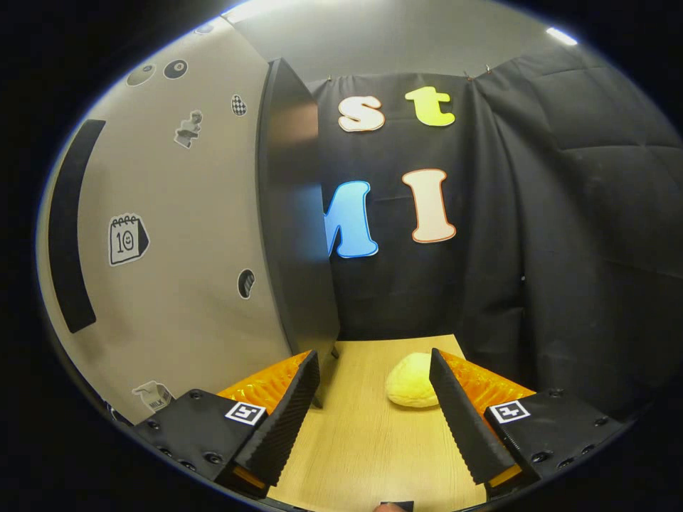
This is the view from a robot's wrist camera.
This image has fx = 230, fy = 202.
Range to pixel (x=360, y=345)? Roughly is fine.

31 inches

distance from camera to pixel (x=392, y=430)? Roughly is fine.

14 inches

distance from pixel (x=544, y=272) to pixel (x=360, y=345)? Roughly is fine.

28 inches

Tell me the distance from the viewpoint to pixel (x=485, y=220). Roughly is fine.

27 inches

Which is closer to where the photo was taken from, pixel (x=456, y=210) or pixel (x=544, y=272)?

pixel (x=544, y=272)

